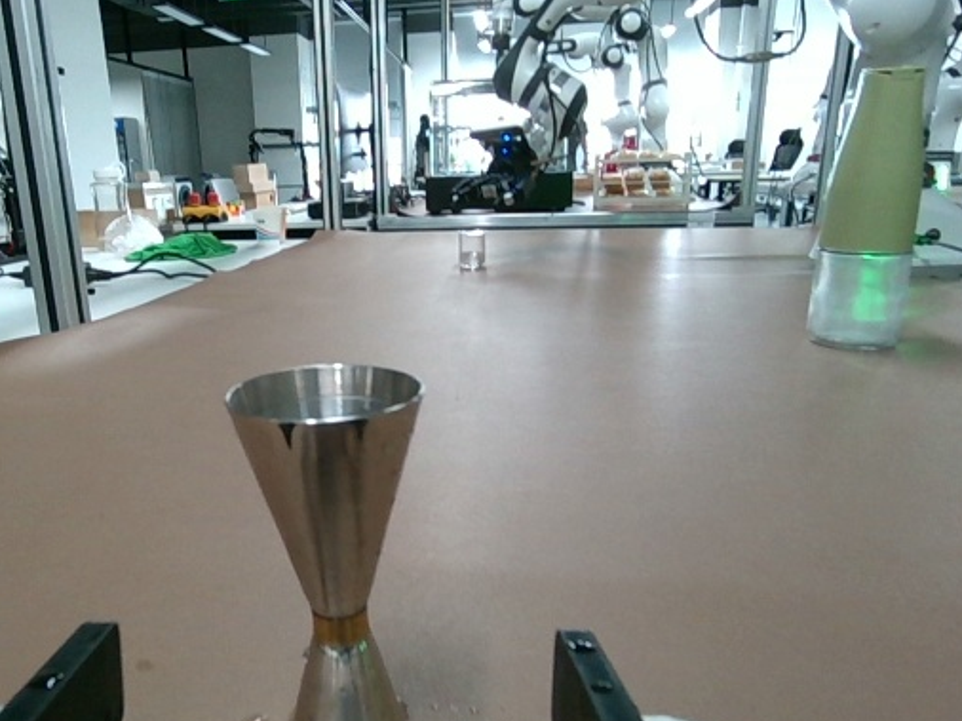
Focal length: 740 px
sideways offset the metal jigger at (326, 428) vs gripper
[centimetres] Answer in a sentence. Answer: The side offset from the fingertips to the metal jigger at (326, 428) works out to 0.2 cm to the left.
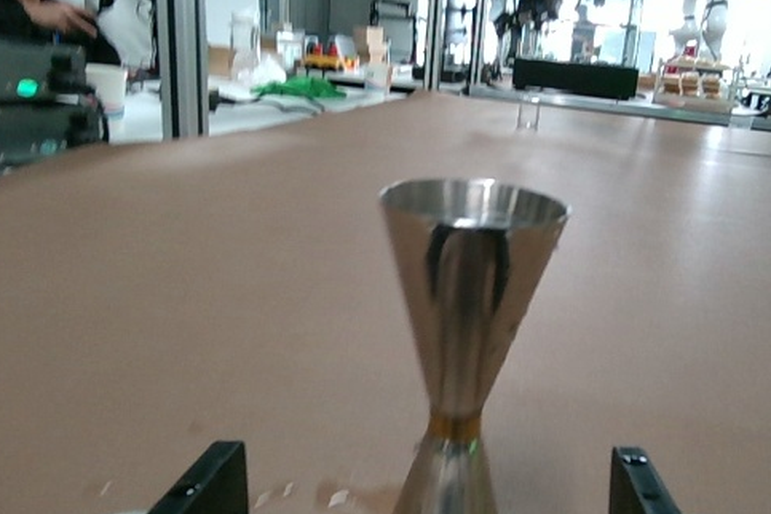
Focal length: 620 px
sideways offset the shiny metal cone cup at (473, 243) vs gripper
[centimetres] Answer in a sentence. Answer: The side offset from the fingertips to the shiny metal cone cup at (473, 243) works out to 1.1 cm to the right.
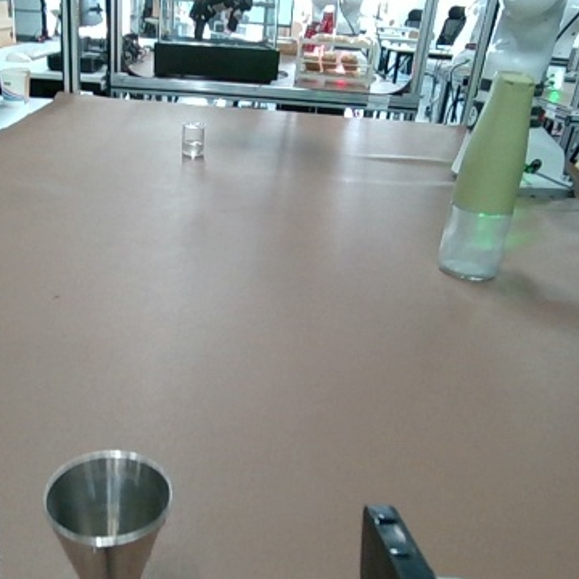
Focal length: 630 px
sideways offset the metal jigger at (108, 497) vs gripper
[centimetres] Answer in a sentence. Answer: The side offset from the fingertips to the metal jigger at (108, 497) works out to 3.4 cm to the left.
